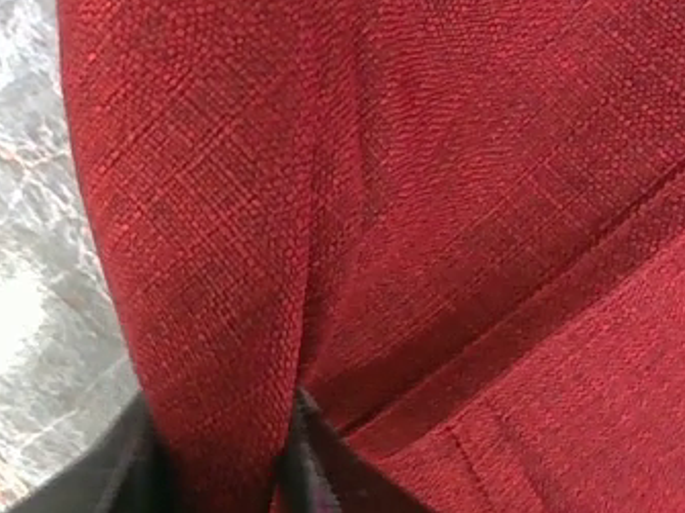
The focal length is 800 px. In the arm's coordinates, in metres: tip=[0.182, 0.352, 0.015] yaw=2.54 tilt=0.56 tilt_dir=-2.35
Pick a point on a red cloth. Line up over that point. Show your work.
Red cloth: at (510, 164)
Spot straight below the gripper: (221, 405)
Gap right in the image ≈ 0.051 m
Gap up in the image ≈ 0.044 m
Image right, in the arm's axes = (cos(yaw), sin(yaw)) = (cos(2.54), sin(2.54)) = (-0.824, 0.566)
Image up, in the arm's axes = (-sin(yaw), cos(yaw)) = (-0.566, -0.824)
Move = gap right × image right + gap up × image up = 0.051 × (-0.824, 0.566) + 0.044 × (-0.566, -0.824) = (-0.067, -0.007) m
New position = tip + move = (0.182, 0.352) + (-0.067, -0.007) = (0.115, 0.345) m
Length of the move = √((-0.067)² + (-0.007)²) = 0.067 m
Lined up to begin with (within 0.02 m)? 0.067 ≥ 0.02, so no
